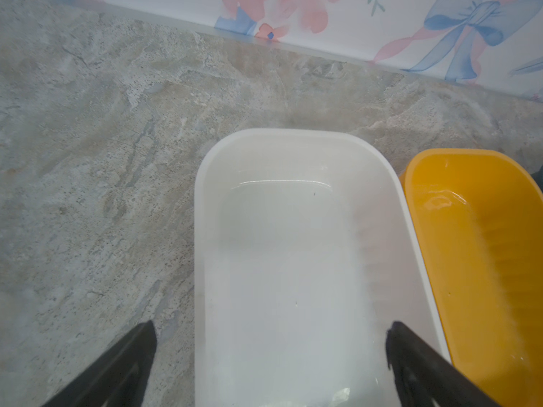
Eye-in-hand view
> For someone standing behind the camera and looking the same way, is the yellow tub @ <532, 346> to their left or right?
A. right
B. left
A. right
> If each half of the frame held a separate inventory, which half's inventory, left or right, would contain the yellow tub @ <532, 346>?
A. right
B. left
A. right
